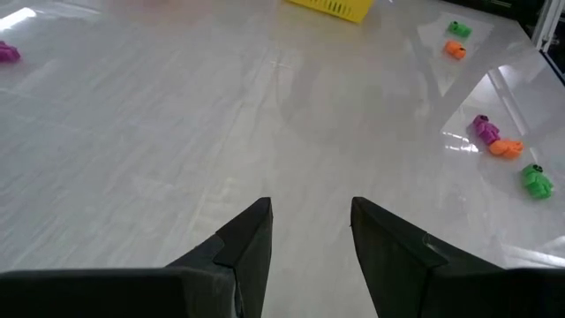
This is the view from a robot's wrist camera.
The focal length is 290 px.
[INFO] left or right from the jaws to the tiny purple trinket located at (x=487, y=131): right
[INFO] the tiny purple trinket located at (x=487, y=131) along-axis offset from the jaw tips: 6.9 inches
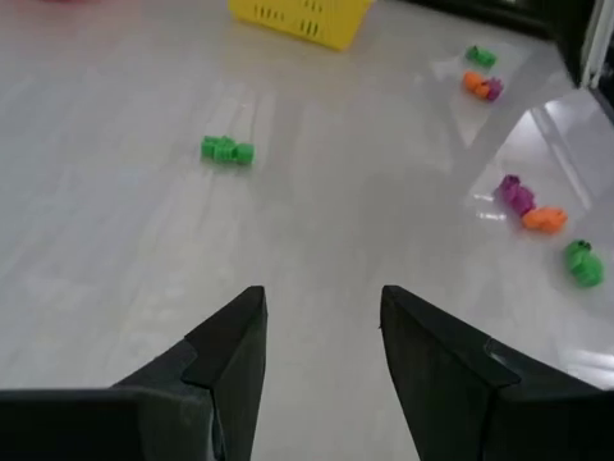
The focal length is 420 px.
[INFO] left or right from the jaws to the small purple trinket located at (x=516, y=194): right
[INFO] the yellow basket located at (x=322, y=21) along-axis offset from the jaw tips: 13.6 inches
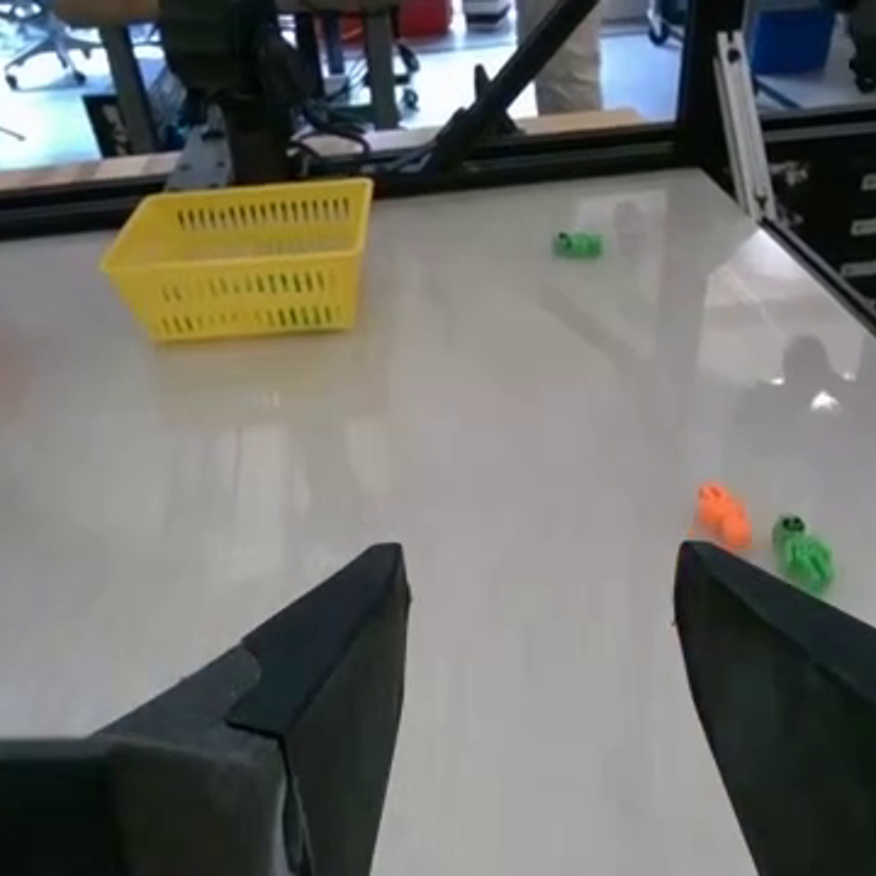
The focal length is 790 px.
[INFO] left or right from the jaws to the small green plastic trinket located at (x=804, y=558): right
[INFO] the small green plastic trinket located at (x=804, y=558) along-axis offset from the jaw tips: 6.9 inches
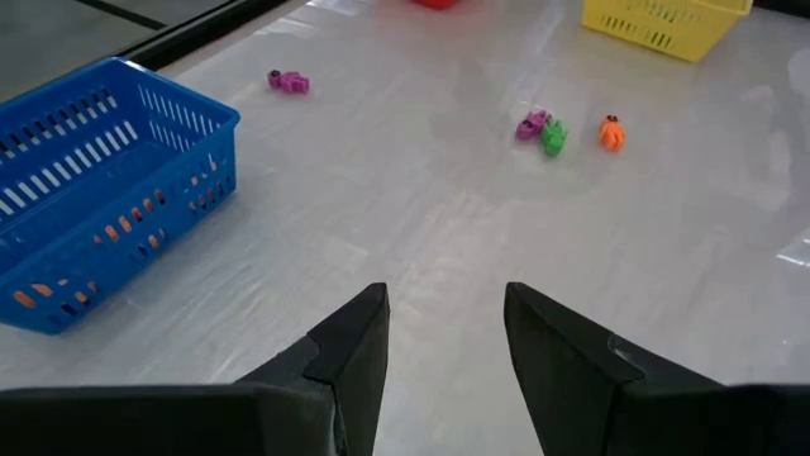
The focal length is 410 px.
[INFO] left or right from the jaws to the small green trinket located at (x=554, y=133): right
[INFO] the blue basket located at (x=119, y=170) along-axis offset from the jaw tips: 6.1 inches
